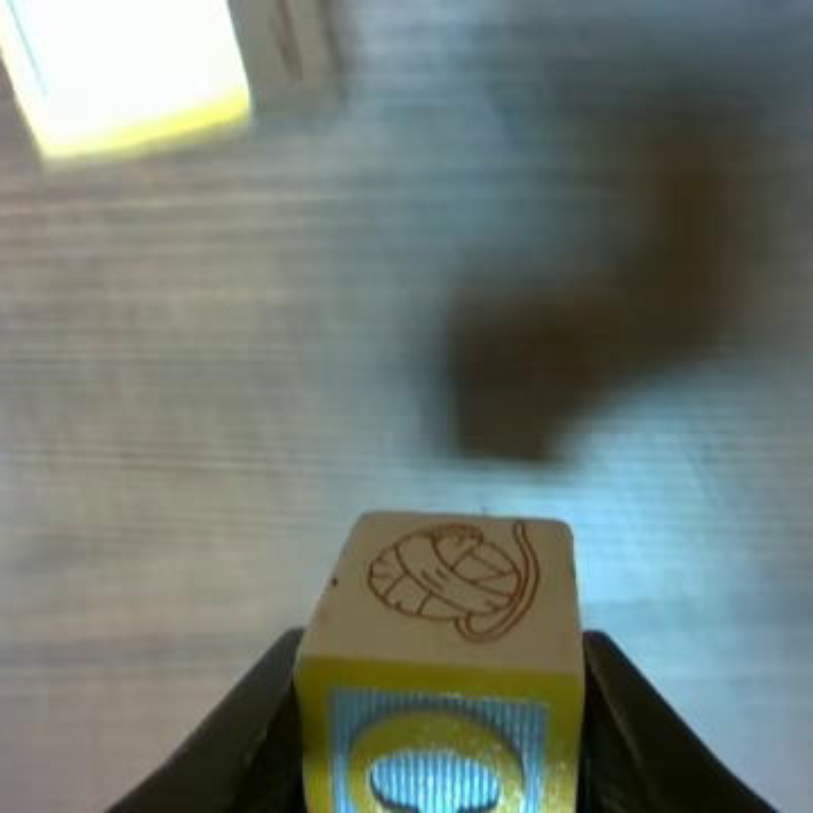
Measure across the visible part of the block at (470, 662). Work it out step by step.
Actual size ≈ 2.9 cm
Edge pixels: (299, 662), (581, 662)
Size in pixels = 581 − 299 = 282 px
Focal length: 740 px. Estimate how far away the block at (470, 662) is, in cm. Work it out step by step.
Distance from the camera = focal length × actual size / size in pixels = 740 × 2.9 / 282 = 7.6 cm
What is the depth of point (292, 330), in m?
0.13
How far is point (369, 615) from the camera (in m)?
0.08
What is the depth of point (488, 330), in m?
0.12
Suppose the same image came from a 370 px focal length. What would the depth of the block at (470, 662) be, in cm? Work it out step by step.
Distance from the camera = focal length × actual size / size in pixels = 370 × 2.9 / 282 = 3.8 cm
